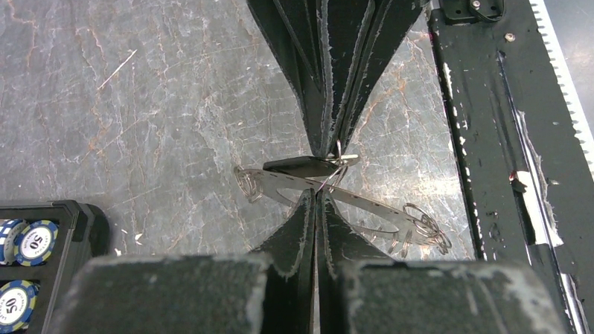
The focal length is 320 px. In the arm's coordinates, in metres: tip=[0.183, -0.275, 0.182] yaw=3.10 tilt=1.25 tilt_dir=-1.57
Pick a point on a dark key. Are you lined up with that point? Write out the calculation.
Dark key: at (297, 167)
Where the gripper would land if lowered vertically: (343, 238)
Error right in the image ≈ -0.011 m
Error up in the image ≈ 0.018 m
Image right, in the arm's axes = (cos(yaw), sin(yaw)) = (cos(3.10), sin(3.10)) = (-0.999, 0.042)
Image up, in the arm's axes = (-sin(yaw), cos(yaw)) = (-0.042, -0.999)
Move = error right × image right + error up × image up = -0.011 × (-0.999, 0.042) + 0.018 × (-0.042, -0.999) = (0.010, -0.018) m
Target = tip + move = (0.183, -0.275) + (0.010, -0.018) = (0.193, -0.293) m
Length of the move = √(0.010² + (-0.018)²) = 0.021 m
Lined up (within 0.02 m)? 0.021 ≥ 0.02, so no
